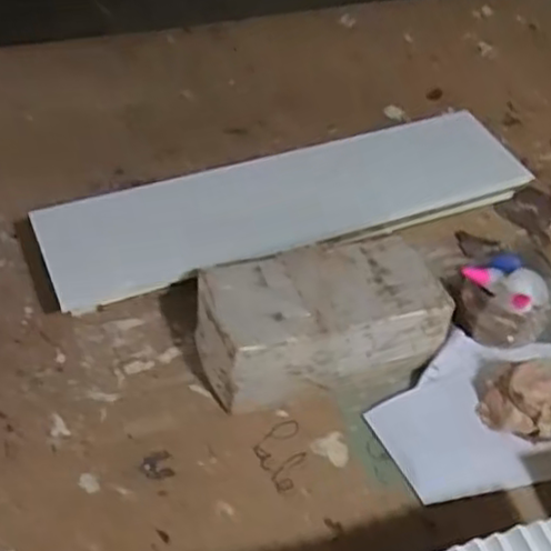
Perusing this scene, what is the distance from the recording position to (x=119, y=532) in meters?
0.609

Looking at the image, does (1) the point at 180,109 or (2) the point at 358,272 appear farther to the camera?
(1) the point at 180,109

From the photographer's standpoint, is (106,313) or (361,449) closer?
(361,449)

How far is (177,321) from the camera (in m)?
0.769

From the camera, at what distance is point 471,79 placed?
1.187 m

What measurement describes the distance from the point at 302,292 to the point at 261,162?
0.798 feet

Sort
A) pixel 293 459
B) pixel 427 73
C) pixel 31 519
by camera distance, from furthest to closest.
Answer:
pixel 427 73 → pixel 293 459 → pixel 31 519

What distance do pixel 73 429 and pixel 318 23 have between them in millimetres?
775

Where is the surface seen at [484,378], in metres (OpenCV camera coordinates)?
(0.203, 0.100, 0.726)

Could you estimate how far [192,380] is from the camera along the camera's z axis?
73.2 cm

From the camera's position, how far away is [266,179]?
883mm

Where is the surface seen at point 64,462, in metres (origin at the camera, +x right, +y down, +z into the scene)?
(-0.186, 0.165, 0.652)

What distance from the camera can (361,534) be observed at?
0.628 meters

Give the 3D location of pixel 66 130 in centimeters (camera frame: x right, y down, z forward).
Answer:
(-28.7, -19.8, 102.4)

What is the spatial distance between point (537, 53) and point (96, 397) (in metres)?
0.888

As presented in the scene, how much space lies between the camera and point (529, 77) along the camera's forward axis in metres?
1.160

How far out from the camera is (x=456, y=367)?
2.470 ft

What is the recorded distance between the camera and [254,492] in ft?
2.119

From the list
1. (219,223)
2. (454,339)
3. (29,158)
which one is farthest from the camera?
(29,158)

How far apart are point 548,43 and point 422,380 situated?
0.724 metres

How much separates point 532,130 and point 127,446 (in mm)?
680

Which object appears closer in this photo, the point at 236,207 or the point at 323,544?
the point at 323,544

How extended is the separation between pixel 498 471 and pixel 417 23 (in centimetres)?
77.8
